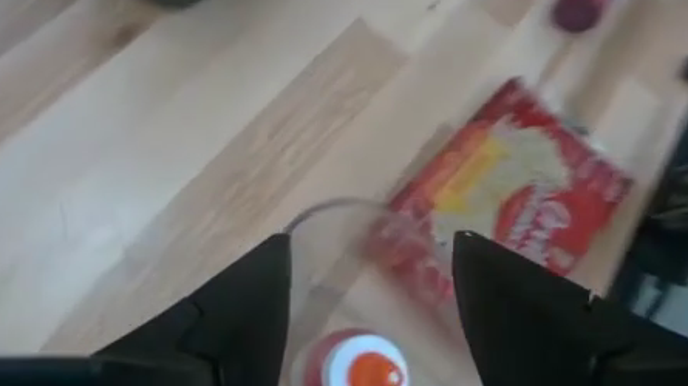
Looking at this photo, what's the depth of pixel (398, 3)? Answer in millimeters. 354 millimetres
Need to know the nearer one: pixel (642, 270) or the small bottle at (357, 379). The small bottle at (357, 379)
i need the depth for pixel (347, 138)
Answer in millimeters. 310 millimetres
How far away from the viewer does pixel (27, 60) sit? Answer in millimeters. 280 millimetres
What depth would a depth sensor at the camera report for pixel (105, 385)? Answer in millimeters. 35 millimetres
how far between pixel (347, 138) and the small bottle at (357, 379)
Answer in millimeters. 171 millimetres
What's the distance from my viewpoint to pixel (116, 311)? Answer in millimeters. 251 millimetres
